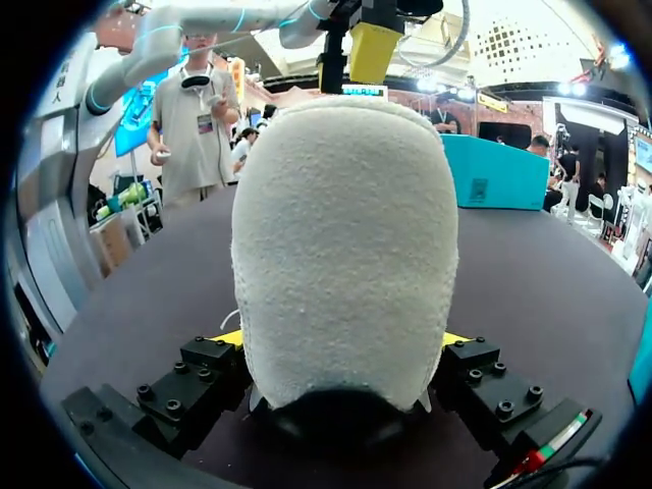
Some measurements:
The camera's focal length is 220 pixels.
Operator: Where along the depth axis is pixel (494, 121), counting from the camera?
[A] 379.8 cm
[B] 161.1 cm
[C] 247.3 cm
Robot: [A] 379.8 cm
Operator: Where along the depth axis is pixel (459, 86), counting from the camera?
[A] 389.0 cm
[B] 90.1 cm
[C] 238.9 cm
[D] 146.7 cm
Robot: [A] 389.0 cm
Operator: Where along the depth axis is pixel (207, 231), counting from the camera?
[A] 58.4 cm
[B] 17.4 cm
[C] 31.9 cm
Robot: [C] 31.9 cm
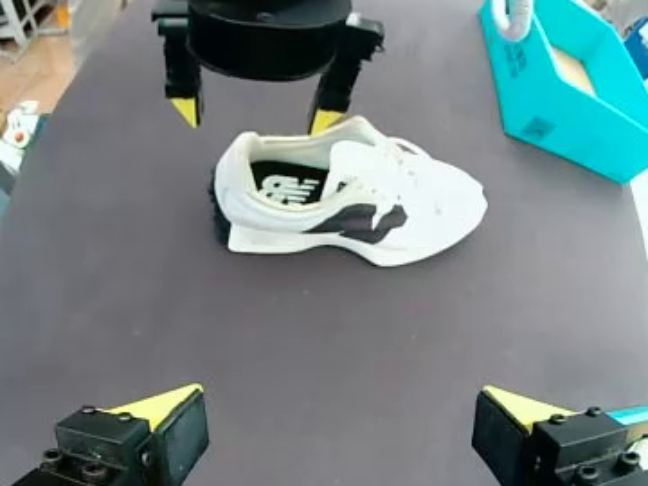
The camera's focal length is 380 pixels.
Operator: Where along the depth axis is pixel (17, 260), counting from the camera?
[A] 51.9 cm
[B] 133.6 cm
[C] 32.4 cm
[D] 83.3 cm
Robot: [C] 32.4 cm
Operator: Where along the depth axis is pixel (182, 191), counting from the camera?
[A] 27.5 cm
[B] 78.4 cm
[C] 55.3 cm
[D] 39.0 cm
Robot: [D] 39.0 cm
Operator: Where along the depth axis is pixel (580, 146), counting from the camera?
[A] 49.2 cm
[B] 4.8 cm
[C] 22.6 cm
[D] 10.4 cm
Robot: [A] 49.2 cm
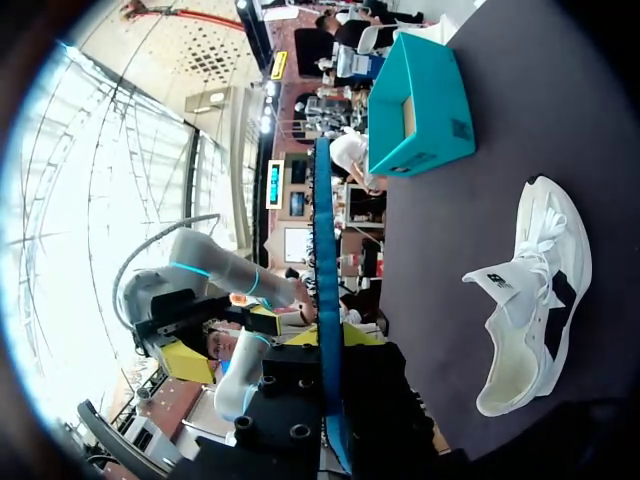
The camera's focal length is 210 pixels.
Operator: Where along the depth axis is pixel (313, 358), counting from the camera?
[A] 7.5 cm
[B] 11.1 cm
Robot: [A] 7.5 cm
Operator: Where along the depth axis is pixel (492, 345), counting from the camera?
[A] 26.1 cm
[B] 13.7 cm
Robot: [A] 26.1 cm
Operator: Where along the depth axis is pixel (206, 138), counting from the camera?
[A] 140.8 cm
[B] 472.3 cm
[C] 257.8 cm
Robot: [B] 472.3 cm
